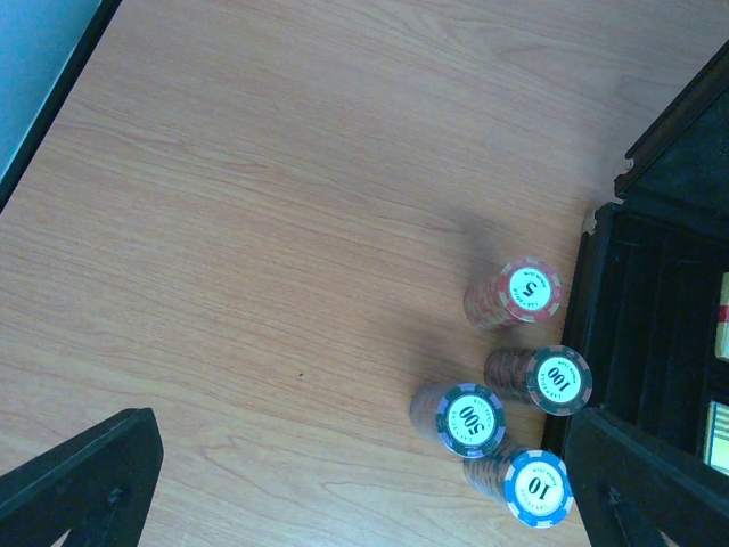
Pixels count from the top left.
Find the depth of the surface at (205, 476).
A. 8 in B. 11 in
B
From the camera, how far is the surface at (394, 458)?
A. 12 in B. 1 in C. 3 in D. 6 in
A
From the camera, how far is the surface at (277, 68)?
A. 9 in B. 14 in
B
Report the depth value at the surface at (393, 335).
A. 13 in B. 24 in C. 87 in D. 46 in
A
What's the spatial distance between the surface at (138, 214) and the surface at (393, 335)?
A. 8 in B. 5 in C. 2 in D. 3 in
A
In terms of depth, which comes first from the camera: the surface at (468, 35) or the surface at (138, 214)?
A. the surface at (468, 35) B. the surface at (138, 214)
B
